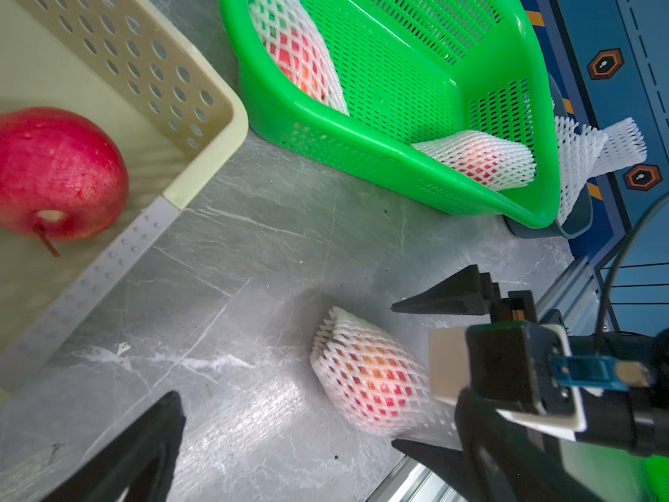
The off-center distance of the round apple seen at (44, 171) from the gripper centerline is 12.0 centimeters to the left.
From the wrist cam's viewpoint, getting the tool on the round apple seen at (44, 171) means going up.
The gripper's remaining advance to be level with the round apple seen at (44, 171) is 6.0 centimeters.
